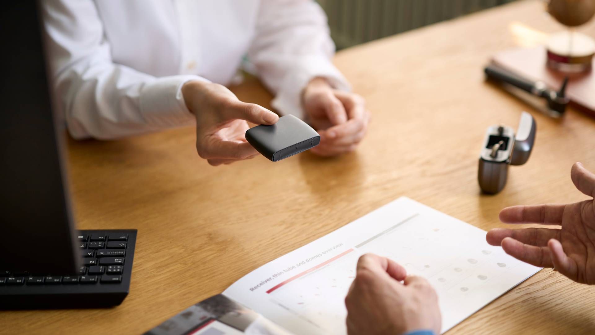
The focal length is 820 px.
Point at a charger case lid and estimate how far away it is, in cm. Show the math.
Pixel: (282, 137)
Endpoints: (247, 140), (319, 135)
Span in the image = √((319 − 247)² + (140 − 135)²) = 72 px
Actual span ≈ 7.5 cm
Depth = focal length × actual span / span in the image = 820 × 7.5 / 72 = 85.4 cm
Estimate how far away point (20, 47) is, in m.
0.642
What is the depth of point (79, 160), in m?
1.049
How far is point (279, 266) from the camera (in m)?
0.843
